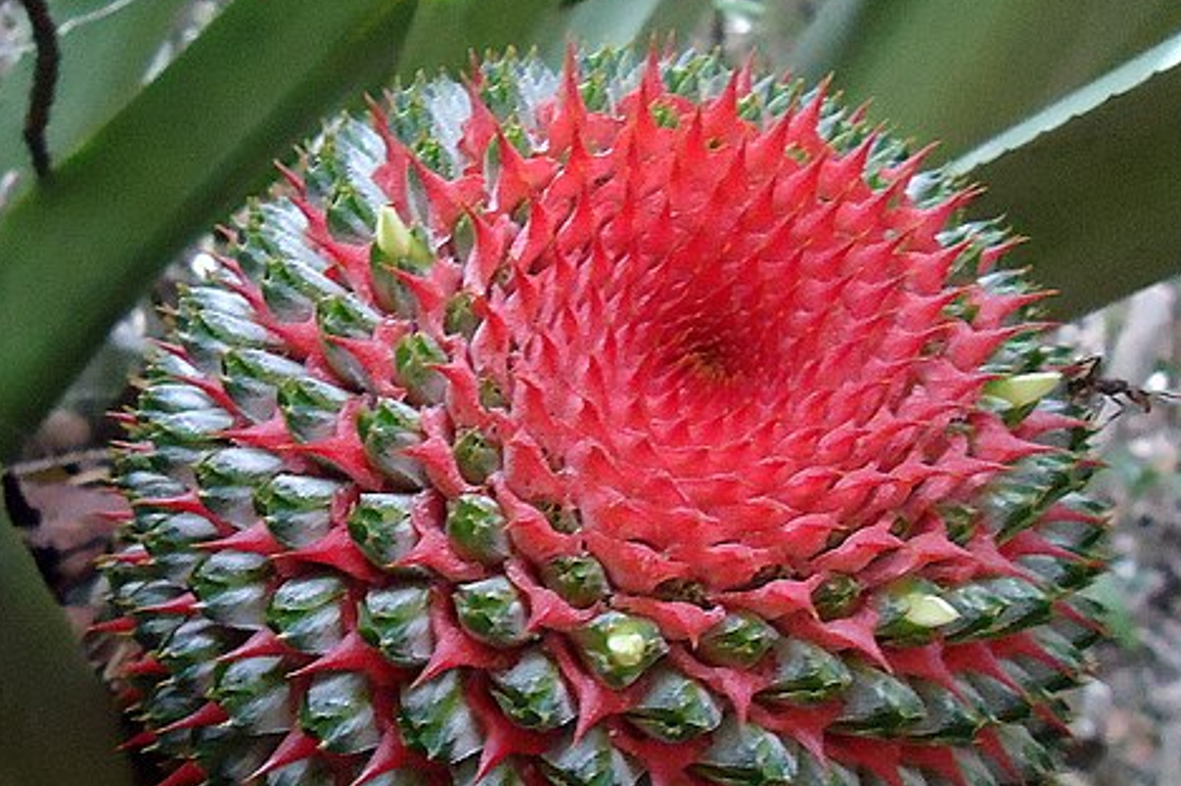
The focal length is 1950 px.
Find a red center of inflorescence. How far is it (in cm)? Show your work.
Position in the image: (726, 341)
Endpoints: (464, 180), (978, 487)
Apparent size = √((978 − 464)² + (487 − 180)²) = 599 px
True size ≈ 8.0 cm
Distance from the camera = focal length × true size / apparent size = 1950 × 8.0 / 599 = 26.0 cm
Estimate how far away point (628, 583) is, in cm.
24.5
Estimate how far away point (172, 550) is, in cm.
27.0
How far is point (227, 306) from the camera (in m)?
0.28
